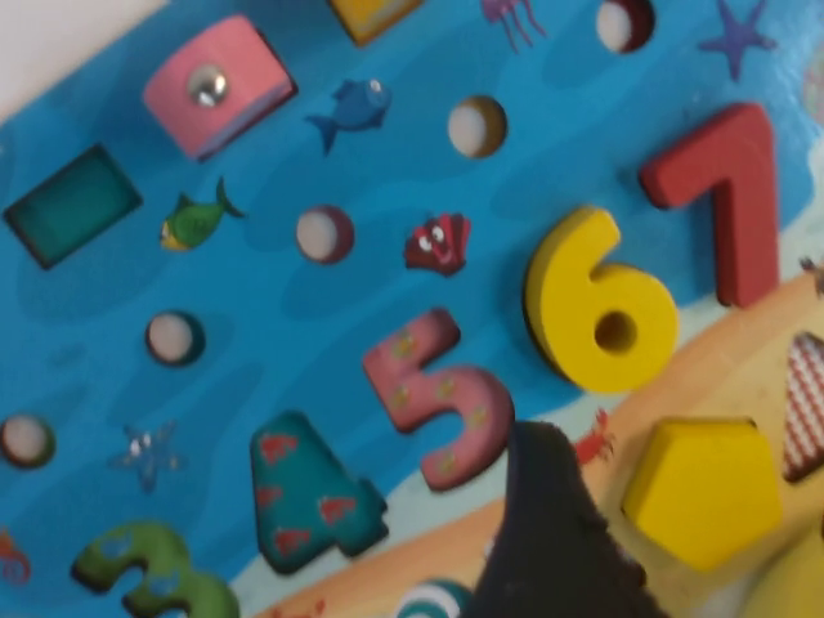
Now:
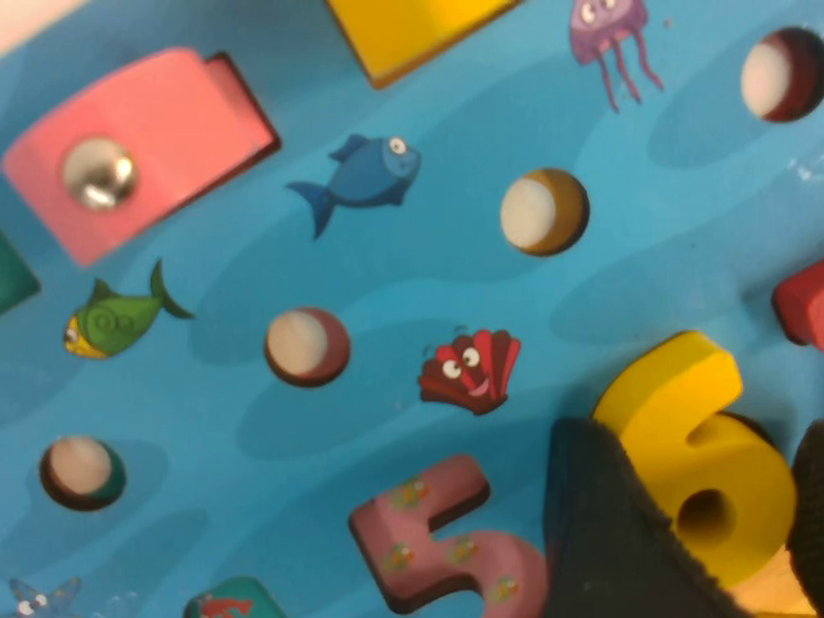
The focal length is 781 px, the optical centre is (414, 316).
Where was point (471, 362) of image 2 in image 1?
[438, 238]
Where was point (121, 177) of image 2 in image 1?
[218, 88]
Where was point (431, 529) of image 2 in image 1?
[422, 368]
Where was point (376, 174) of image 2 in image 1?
[363, 106]
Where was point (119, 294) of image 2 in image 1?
[195, 203]
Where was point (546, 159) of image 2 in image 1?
[475, 88]
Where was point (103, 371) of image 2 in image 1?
[185, 261]
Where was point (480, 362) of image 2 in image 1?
[445, 237]
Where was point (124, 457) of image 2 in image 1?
[204, 325]
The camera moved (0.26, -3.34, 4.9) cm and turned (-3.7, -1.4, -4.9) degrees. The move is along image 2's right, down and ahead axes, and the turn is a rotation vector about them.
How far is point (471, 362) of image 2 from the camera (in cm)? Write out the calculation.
Match in image 1: (438, 238)
Lens distortion: small
Without the rotation = (438, 238) rotated by (3.7, 1.4, 4.9) degrees = (466, 190)
Parallax in y = 190 - 362 = -172 px
Pixels from centre = 190 - 316 = -126 px
Depth = (focal length · move down - pixels from centre · move ahead) / parallax = (781 · (-3.34) - (-126) · 4.9) / (-172) = (-2608.54 - (-617.4)) / (-172) = -1991.14 / (-172) = 11.6 cm
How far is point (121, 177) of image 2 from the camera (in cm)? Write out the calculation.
Match in image 1: (218, 88)
Lens distortion: small
Without the rotation = (218, 88) rotated by (3.7, 1.4, 4.9) degrees = (257, 18)
Parallax in y = 18 - 177 = -159 px
Pixels from centre = 18 - 316 = -298 px
Depth = (focal length · move down - pixels from centre · move ahead) / parallax = (781 · (-3.34) - (-298) · 4.9) / (-159) = (-2608.54 - (-1460.2)) / (-159) = -1148.34 / (-159) = 7.2 cm
